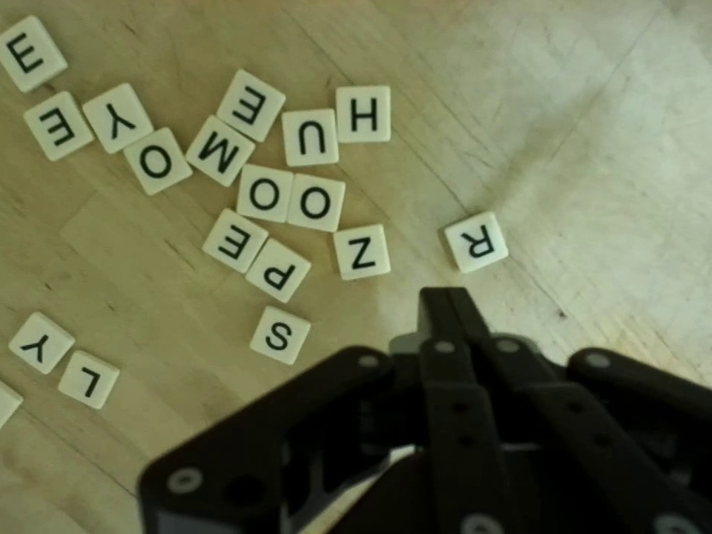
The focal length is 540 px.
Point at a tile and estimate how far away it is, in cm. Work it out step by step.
Location: (24, 47)
Endpoints: (5, 69), (51, 39)
Size in the image = √((51 - 5)² + (69 - 39)²) = 55 px
Physical size ≈ 1.9 cm
Distance from the camera = focal length × physical size / size in the image = 540 × 1.9 / 55 = 18.7 cm
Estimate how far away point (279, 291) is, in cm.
20.6
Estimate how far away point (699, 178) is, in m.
0.198
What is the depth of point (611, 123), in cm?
19.4
